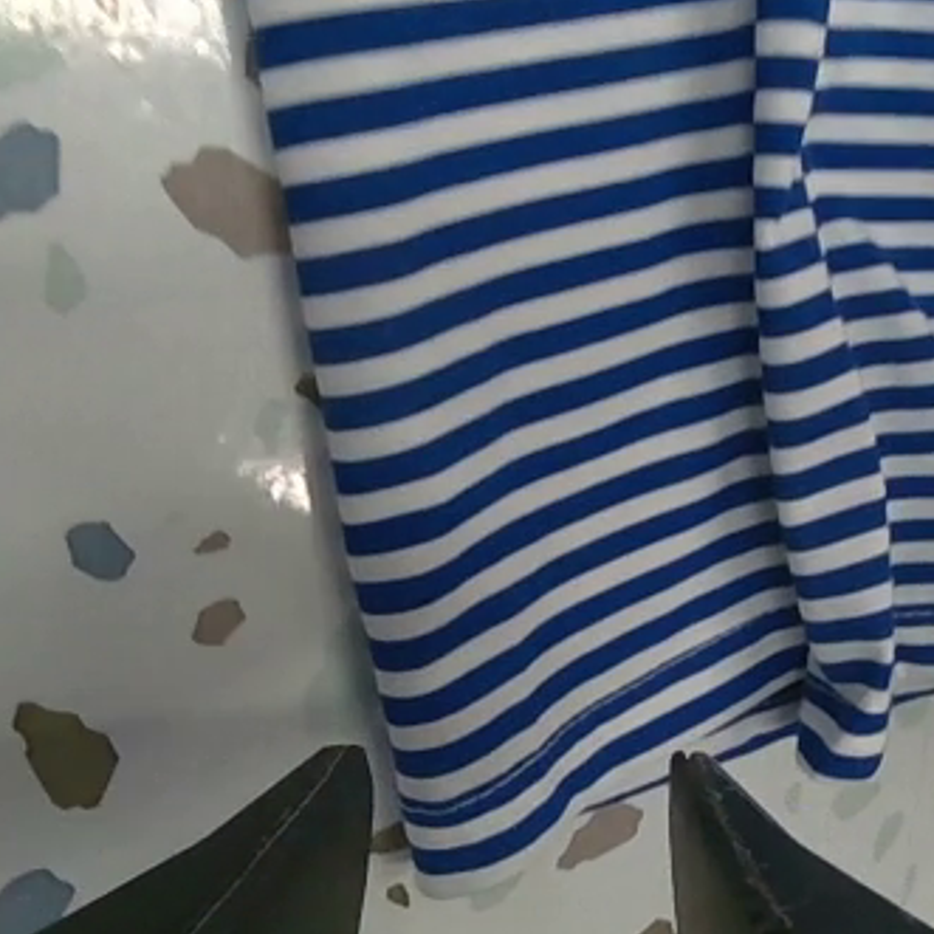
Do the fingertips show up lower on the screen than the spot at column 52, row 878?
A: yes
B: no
B: no
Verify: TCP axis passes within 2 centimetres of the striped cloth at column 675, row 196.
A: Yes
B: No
B: No
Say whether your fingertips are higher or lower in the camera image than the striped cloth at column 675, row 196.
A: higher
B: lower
B: lower
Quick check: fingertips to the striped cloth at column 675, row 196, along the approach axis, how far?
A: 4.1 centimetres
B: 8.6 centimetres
B: 8.6 centimetres
